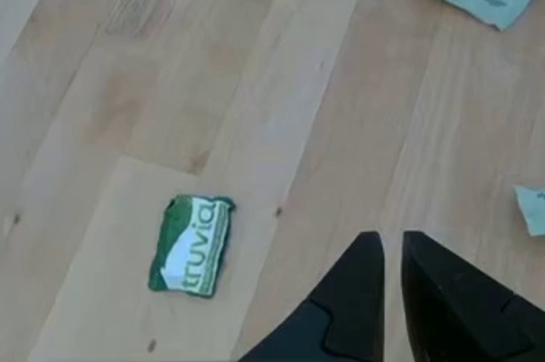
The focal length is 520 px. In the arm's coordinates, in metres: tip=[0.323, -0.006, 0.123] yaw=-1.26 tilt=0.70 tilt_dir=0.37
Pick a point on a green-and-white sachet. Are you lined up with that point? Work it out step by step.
Green-and-white sachet: pixel (191, 245)
Going straight down, the gripper lands at: (379, 299)
Gap right in the image ~ -0.086 m
Gap up in the image ~ 0.024 m
Image right, in the arm's axes = (cos(yaw), sin(yaw)) = (cos(-1.26), sin(-1.26)) = (0.306, -0.952)
Image up, in the arm's axes = (-sin(yaw), cos(yaw)) = (0.952, 0.306)
Move = gap right * image right + gap up * image up = -0.086 * (0.306, -0.952) + 0.024 * (0.952, 0.306) = (-0.003, 0.089) m
Goal = tip + move = (0.323, -0.006) + (-0.003, 0.089) = (0.320, 0.083) m
Length of the move = sqrt((-0.003)**2 + 0.089**2) = 0.089 m
Lined up (within 0.02 m)? 0.089 >= 0.02, so no
